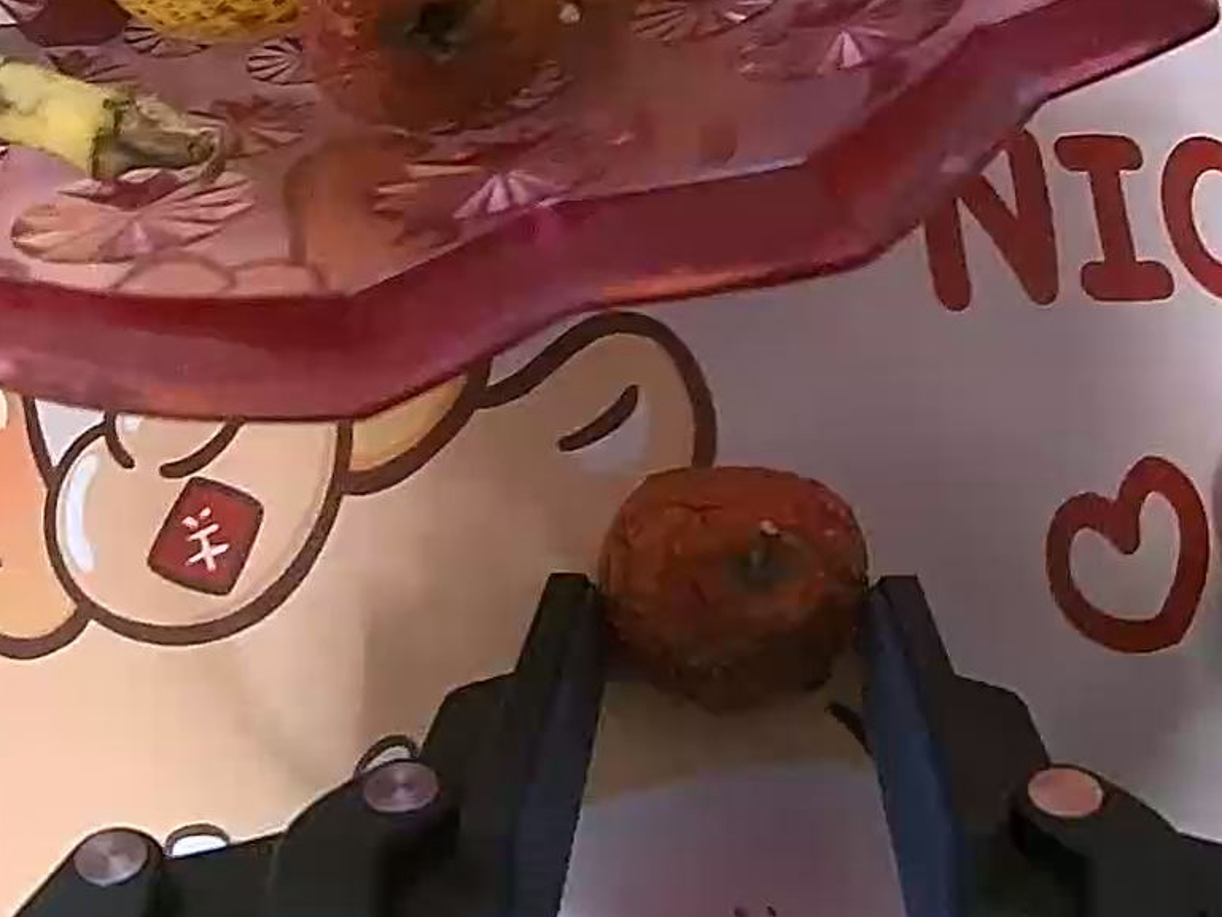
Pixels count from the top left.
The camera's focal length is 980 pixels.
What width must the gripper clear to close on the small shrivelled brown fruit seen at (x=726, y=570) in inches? 1.2
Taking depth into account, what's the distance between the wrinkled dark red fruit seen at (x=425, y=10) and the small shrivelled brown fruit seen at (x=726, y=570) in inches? 2.8
